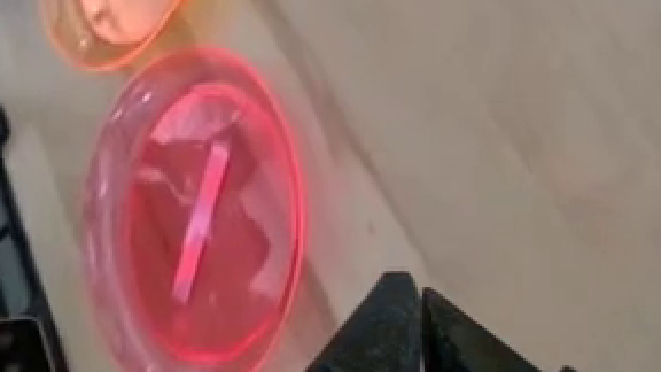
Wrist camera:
- what is distance of the spot at (219,352) to the camera
(a) 0.46 m (b) 0.32 m
- (b)
- What distance is the spot at (154,8) from the camera at?
(a) 0.77 m (b) 0.18 m (c) 0.37 m
- (c)
- Please determine how far apart the spot at (315,83) and the spot at (636,239) are.
(a) 0.14 m (b) 0.07 m (c) 0.26 m (d) 0.48 m
- (a)
- The spot at (604,350) and the spot at (317,21): which of them is farther from the lens?
(a) the spot at (317,21) (b) the spot at (604,350)
- (a)
- Which is the far one, the spot at (189,3) or the spot at (315,83)?
(a) the spot at (189,3) (b) the spot at (315,83)
- (a)
- What depth does the camera see the spot at (636,239) at?
(a) 0.21 m (b) 0.48 m (c) 0.32 m (d) 0.14 m
- (a)
- Estimate the distance that separates the spot at (219,352) and the spot at (154,8).
(a) 0.36 m (b) 0.08 m (c) 0.17 m (d) 0.04 m
- (c)
